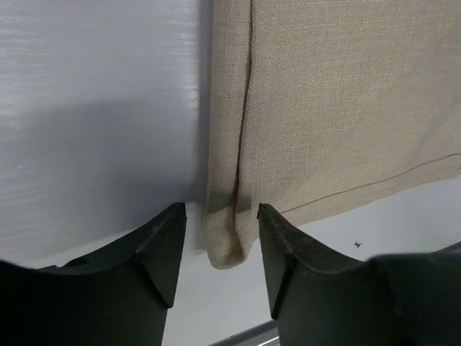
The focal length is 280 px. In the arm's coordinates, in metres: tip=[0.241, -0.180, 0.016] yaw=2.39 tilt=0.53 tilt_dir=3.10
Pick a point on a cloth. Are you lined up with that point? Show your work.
Cloth: pixel (336, 104)
Going straight down, the gripper lands at: (218, 202)
Gap right in the image ≈ 0.071 m
Gap up in the image ≈ 0.044 m
Image right, in the arm's axes = (cos(yaw), sin(yaw)) = (cos(2.39), sin(2.39)) = (-0.731, 0.683)
Image up, in the arm's axes = (-sin(yaw), cos(yaw)) = (-0.683, -0.731)
Move = gap right × image right + gap up × image up = 0.071 × (-0.731, 0.683) + 0.044 × (-0.683, -0.731) = (-0.082, 0.016) m
Goal = tip + move = (0.241, -0.180) + (-0.082, 0.016) = (0.159, -0.164) m
Distance to move = √((-0.082)² + 0.016²) = 0.084 m
Lined up (within 0.02 m)? 0.084 ≥ 0.02, so no
